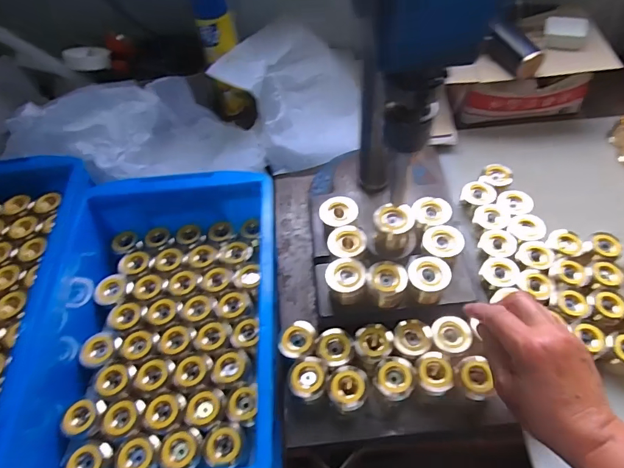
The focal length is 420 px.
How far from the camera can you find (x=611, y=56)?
60.7 cm

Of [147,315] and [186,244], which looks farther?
[186,244]

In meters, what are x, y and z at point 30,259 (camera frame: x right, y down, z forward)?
(-0.341, 0.031, 0.529)

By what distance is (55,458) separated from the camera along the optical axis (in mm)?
435

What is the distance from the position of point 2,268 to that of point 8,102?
0.311m

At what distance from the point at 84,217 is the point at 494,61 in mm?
595

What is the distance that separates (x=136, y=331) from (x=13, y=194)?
10.65 inches

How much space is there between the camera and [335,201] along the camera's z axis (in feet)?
1.634

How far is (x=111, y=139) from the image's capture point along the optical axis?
2.036 ft

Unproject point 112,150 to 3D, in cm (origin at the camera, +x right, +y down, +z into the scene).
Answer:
(-28.5, -12.0, 61.9)

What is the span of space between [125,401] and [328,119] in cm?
48.0

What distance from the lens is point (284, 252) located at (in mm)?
563

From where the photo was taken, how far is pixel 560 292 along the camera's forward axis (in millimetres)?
491

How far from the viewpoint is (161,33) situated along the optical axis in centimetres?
68.7

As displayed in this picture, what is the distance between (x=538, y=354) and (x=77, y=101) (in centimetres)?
63.8

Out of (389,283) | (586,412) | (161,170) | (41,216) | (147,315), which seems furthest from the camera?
(161,170)

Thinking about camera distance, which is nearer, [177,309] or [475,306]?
[475,306]

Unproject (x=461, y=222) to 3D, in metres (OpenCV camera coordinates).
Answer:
(0.206, -0.016, 0.575)

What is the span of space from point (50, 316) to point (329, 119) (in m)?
0.465

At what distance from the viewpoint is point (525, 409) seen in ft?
1.050

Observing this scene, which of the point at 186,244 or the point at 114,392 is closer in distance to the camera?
the point at 114,392

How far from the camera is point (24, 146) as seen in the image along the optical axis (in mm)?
584

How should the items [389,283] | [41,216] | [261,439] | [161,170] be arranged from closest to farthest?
[261,439] → [389,283] → [41,216] → [161,170]
